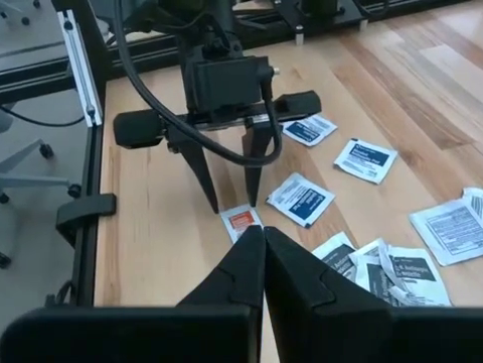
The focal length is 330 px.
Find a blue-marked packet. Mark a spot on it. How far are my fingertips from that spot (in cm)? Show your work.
Where the fingertips would meet: at (263, 238), depth ≈ 10.9 cm
Blue-marked packet: at (302, 200), depth ≈ 31.9 cm
Ahead = object depth − fingertip depth = 31.9 − 10.9 = 21.0 cm
Right of the fingertips ≈ 5.8 cm
Down from the fingertips ≈ -0.2 cm
Distance = √(ahead² + right² + down²) = √(21.0² + 5.8² + (-0.2)²) = 21.8 cm
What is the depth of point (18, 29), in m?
2.85
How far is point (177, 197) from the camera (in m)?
0.34
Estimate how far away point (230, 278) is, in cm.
6.9
